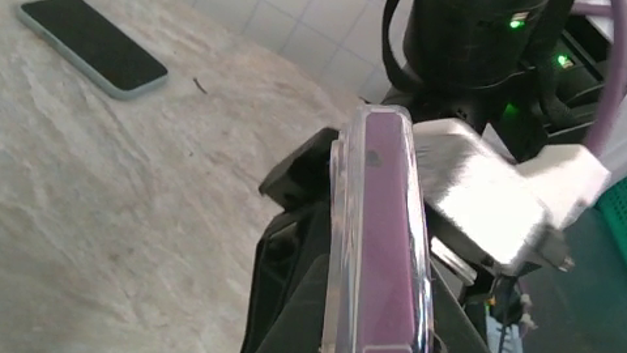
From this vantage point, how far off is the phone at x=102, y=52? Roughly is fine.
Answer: About 52 cm
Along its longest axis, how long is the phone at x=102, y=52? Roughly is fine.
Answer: About 15 cm
